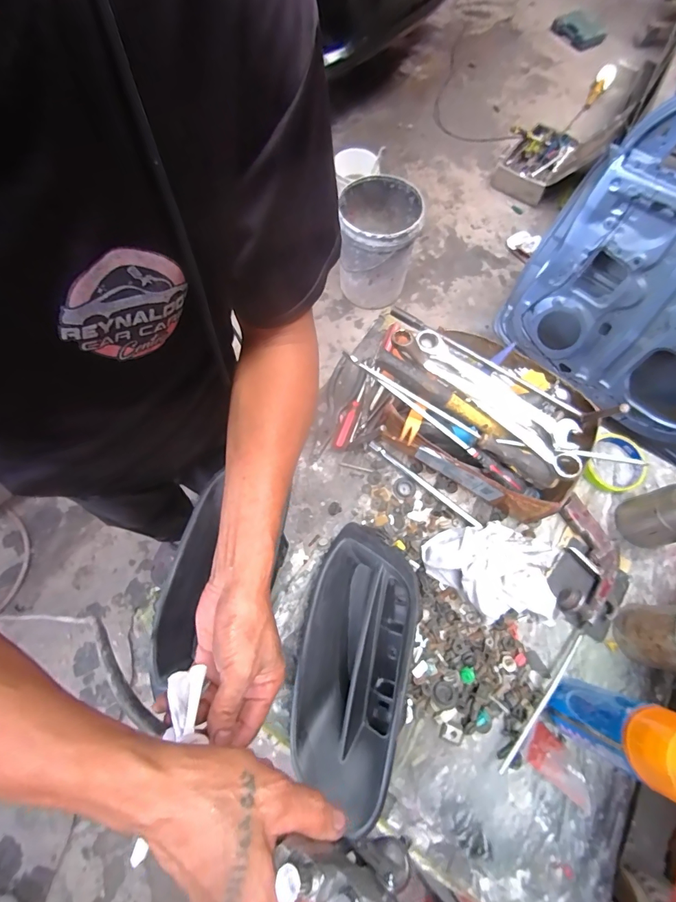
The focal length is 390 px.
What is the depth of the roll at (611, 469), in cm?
58.7
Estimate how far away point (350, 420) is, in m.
0.595
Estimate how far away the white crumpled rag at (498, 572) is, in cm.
50.2
